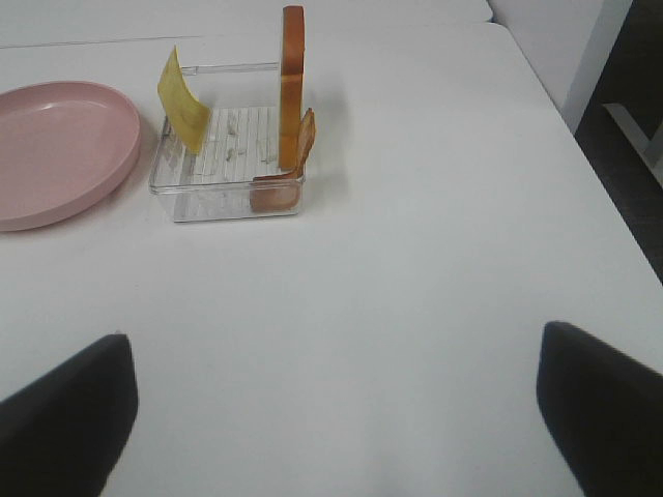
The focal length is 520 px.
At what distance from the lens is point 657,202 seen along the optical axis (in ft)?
4.920

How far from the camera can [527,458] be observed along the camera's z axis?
0.333 meters

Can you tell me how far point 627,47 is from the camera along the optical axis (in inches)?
79.11

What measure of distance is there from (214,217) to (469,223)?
230mm

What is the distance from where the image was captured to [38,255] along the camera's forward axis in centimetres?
45.2

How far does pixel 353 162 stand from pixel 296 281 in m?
0.155

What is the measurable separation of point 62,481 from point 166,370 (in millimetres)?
304

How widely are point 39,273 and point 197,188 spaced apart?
14.8cm

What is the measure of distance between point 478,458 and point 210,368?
0.192m

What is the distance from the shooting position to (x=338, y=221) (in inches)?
18.54

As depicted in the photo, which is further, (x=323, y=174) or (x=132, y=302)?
(x=323, y=174)

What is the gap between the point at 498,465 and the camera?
0.331 m

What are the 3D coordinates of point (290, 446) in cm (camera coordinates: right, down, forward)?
(-2.7, 14.2, 34.1)

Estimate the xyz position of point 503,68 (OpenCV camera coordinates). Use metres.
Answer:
(0.207, -0.193, 0.626)

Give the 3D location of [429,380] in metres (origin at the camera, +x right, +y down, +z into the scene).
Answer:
(0.069, 0.107, 0.369)

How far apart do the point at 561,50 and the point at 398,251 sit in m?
0.311

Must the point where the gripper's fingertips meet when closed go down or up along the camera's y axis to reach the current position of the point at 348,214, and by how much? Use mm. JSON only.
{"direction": "up", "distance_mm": 45}

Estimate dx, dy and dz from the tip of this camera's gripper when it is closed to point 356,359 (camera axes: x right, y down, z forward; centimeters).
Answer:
(1.8, 6.4, 26.0)

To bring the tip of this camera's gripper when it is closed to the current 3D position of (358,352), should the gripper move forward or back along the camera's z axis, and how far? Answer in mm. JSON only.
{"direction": "forward", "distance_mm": 264}

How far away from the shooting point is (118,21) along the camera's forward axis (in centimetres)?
73.0

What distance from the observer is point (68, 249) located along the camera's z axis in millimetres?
456

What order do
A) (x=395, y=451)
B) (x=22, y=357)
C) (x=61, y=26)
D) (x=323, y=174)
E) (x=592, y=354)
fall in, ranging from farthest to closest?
(x=61, y=26) → (x=323, y=174) → (x=22, y=357) → (x=395, y=451) → (x=592, y=354)

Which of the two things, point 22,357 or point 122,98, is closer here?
point 22,357

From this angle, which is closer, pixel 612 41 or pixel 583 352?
pixel 583 352

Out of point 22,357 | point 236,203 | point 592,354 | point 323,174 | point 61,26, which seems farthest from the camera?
point 61,26

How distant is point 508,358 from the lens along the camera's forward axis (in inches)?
14.90

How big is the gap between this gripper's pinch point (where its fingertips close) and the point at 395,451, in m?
0.248
